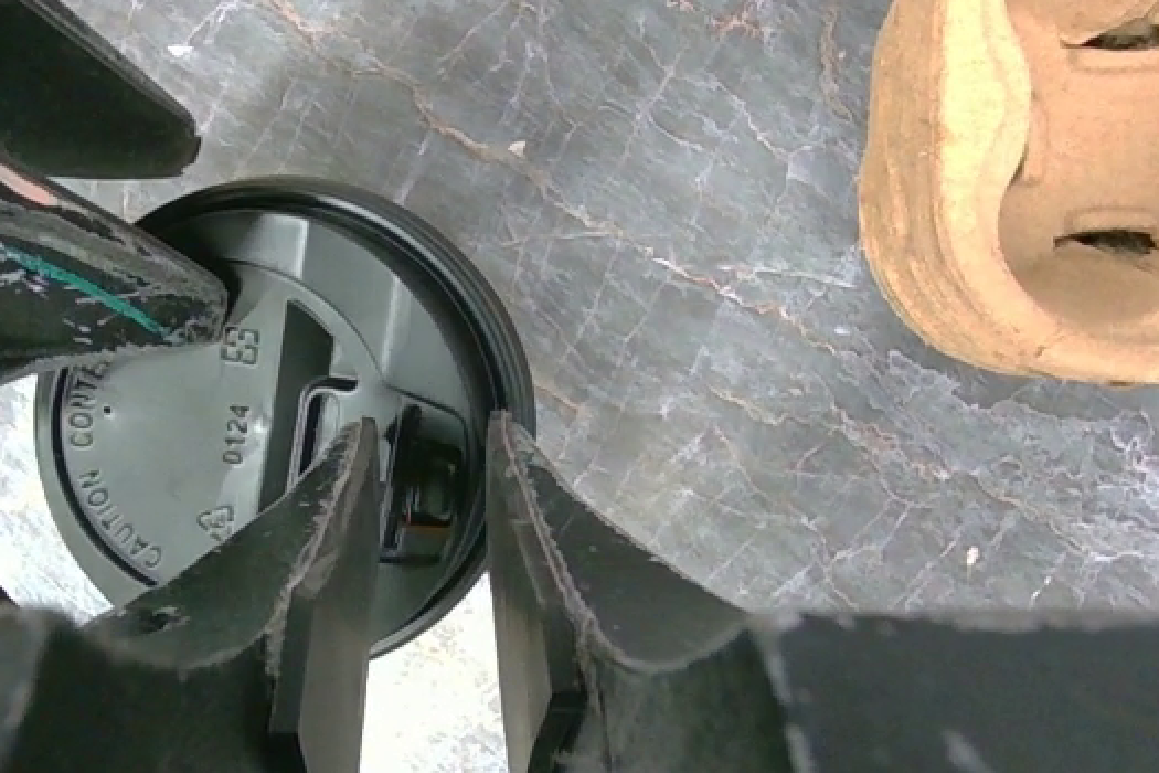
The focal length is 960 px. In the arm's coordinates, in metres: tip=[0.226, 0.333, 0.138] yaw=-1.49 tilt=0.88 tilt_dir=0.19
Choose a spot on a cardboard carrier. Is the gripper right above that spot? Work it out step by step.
Cardboard carrier: at (1146, 91)
Where the gripper would land: (436, 437)
Offset right in the picture ≈ 0.150 m
Offset up in the picture ≈ 0.069 m
Picture right, in the arm's axes = (cos(yaw), sin(yaw)) = (cos(-1.49), sin(-1.49)) = (0.081, -0.997)
Picture up, in the arm's axes = (-sin(yaw), cos(yaw)) = (0.997, 0.081)
Move = offset right × picture right + offset up × picture up = 0.150 × (0.081, -0.997) + 0.069 × (0.997, 0.081) = (0.081, -0.144) m
Goal = tip + move = (0.226, 0.333) + (0.081, -0.144) = (0.307, 0.189) m
Distance to move = √(0.081² + (-0.144)²) = 0.165 m
Lined up (within 0.02 m)? 0.165 ≥ 0.02, so no
